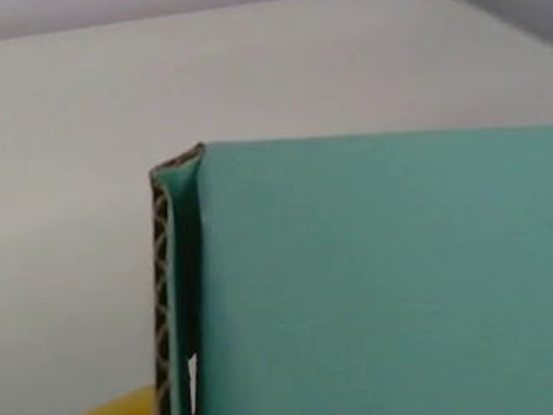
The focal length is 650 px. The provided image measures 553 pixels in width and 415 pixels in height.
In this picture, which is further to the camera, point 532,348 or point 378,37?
point 378,37

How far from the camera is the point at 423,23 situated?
2.322 feet

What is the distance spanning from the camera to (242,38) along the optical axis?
0.577 m

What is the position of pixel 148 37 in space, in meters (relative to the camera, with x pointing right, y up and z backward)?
(-0.109, 0.145, -0.538)

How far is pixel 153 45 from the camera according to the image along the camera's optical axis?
527mm

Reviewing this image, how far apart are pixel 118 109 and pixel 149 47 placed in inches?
4.27

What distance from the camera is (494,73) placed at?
25.11 inches

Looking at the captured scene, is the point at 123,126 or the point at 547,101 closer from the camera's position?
the point at 123,126

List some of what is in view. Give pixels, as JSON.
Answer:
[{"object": "teal card", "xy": [452, 344]}]

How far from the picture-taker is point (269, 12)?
64.2cm

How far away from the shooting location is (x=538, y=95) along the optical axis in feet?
2.032

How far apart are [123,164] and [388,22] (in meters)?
0.401

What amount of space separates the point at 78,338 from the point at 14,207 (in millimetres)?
96

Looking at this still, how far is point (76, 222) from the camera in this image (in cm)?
34.3

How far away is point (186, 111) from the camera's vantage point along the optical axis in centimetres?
45.7

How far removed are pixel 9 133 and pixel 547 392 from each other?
1.250 feet

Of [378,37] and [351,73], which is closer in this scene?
[351,73]

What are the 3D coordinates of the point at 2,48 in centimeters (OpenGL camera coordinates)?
(-20.9, 12.1, -46.8)
